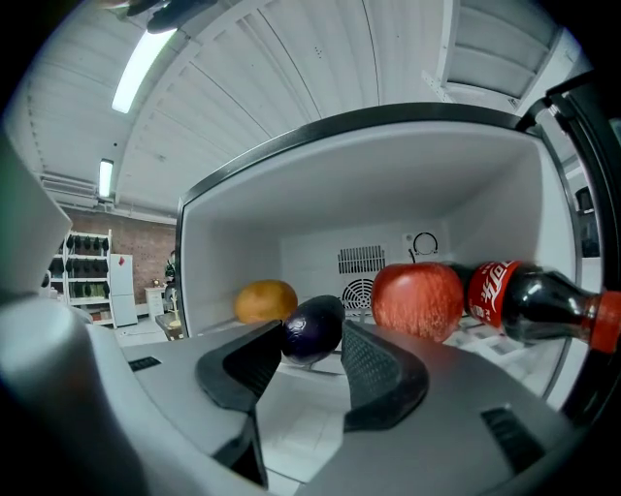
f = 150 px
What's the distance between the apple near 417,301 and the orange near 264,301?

13.6 cm

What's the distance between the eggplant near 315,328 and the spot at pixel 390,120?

14.6 cm

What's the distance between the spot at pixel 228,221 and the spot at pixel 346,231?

20.3 cm

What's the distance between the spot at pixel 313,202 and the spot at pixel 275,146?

8.1 cm

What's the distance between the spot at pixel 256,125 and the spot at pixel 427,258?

218.4 cm

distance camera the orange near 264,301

14.5 cm

